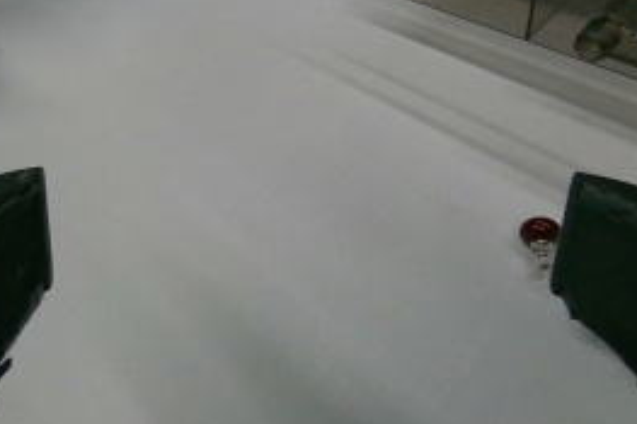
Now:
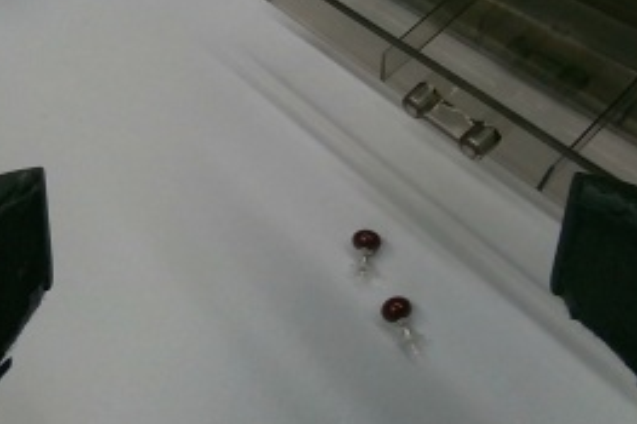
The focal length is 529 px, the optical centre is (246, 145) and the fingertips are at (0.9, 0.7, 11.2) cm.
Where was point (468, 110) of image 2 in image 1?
out of view
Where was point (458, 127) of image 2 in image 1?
out of view
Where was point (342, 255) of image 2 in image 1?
[505, 253]
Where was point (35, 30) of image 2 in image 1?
[94, 55]
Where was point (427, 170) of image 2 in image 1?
[590, 150]
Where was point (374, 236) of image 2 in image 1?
[552, 224]
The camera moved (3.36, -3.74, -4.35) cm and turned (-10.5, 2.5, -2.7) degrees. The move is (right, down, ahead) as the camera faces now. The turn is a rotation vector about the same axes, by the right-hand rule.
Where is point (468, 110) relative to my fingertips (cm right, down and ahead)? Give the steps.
Match in image 1: out of view, so can't triangulate
Depth ≈ 18.0 cm
Right of the camera = (x − centre x) × depth ÷ focal length = (468 − 246) × 18.0 ÷ 529 = 7.6 cm
Down from the camera = (y − centre y) × depth ÷ focal length = (110 − 145) × 18.0 ÷ 529 = -1.2 cm
Offset = (right, down, depth) − fingertips = (7.6, -1.2, 18.0) − (0.9, 0.7, 11.2) = (6.7, -1.9, 6.8) cm
Between the fingers? no
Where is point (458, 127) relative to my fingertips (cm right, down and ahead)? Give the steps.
Match in image 1: out of view, so can't triangulate
Depth ≈ 18.2 cm
Right of the camera = (x − centre x) × depth ÷ focal length = (458 − 246) × 18.2 ÷ 529 = 7.3 cm
Down from the camera = (y − centre y) × depth ÷ focal length = (127 − 145) × 18.2 ÷ 529 = -0.6 cm
Offset = (right, down, depth) − fingertips = (7.3, -0.6, 18.2) − (0.9, 0.7, 11.2) = (6.4, -1.3, 7.0) cm
Between the fingers? no
